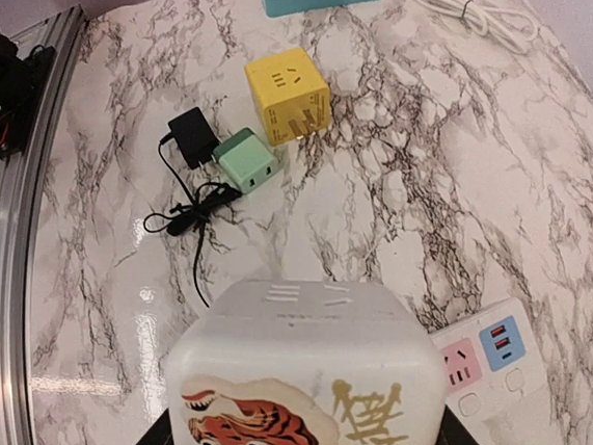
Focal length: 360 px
Operator: Say which is nearer to the lens: the point at x=263, y=278 or the point at x=154, y=81.
Robot: The point at x=263, y=278
Operator: Say which is nearer to the lens: the point at x=35, y=219 or the point at x=35, y=337.
Robot: The point at x=35, y=337
Operator: Say which is nearer to the lens: the point at x=424, y=193 or the point at x=332, y=323.
Robot: The point at x=332, y=323
Operator: What distance separates the point at x=318, y=267 from the camera? A rough figure will do.
Robot: 29 cm
Operator: distance from the point at x=332, y=323 to the point at x=35, y=219? A rough figure will do.
Robot: 39 cm
